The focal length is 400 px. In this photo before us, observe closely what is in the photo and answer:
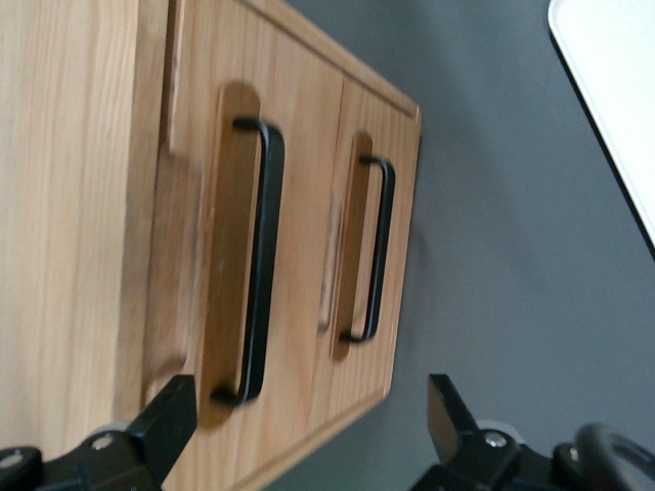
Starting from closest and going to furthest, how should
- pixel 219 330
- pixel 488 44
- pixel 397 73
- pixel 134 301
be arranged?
pixel 134 301 → pixel 219 330 → pixel 488 44 → pixel 397 73

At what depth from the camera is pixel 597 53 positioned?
1.156 ft

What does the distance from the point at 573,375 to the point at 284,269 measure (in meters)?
0.30

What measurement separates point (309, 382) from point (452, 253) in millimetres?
212

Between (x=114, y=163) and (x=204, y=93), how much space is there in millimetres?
59

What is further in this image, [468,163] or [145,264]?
[468,163]

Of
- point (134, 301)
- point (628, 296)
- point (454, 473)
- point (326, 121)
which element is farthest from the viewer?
point (628, 296)

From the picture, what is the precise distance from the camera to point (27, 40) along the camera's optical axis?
0.23m

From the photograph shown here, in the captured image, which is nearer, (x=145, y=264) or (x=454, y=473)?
(x=454, y=473)

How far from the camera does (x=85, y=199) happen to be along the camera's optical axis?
20.0 centimetres

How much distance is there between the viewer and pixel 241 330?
0.809 ft

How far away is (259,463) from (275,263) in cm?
14.4

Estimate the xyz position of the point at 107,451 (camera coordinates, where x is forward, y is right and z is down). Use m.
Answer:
(0.096, -0.055, 0.050)

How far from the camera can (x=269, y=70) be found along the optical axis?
24.0 centimetres

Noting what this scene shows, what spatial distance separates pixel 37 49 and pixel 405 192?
1.071 ft

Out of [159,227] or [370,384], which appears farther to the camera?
[370,384]

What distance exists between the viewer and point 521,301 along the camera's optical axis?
392mm

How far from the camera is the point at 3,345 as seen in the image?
259mm

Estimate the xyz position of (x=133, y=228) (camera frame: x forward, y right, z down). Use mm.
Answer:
(188, -95, -8)

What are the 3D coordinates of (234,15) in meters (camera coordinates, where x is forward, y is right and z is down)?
(0.217, -0.054, -0.128)

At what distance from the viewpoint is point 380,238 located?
350 millimetres

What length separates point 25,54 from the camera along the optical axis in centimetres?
23.0

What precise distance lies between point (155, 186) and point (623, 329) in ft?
1.29
